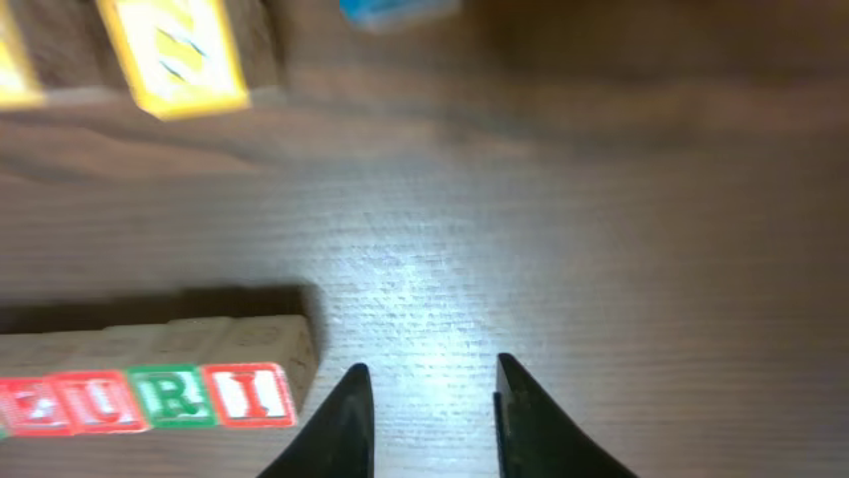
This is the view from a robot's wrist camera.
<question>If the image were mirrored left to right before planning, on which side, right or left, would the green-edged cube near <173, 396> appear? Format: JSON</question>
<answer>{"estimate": "right"}</answer>
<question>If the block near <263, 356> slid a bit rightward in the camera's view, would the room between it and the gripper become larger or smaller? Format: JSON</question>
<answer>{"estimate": "smaller"}</answer>
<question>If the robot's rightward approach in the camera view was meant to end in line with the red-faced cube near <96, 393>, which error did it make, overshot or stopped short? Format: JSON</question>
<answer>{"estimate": "overshot"}</answer>
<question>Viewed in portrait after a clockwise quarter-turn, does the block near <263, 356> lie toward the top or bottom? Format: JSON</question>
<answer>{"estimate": "top"}</answer>
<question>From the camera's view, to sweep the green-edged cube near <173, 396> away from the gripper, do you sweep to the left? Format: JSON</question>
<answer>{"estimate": "yes"}</answer>
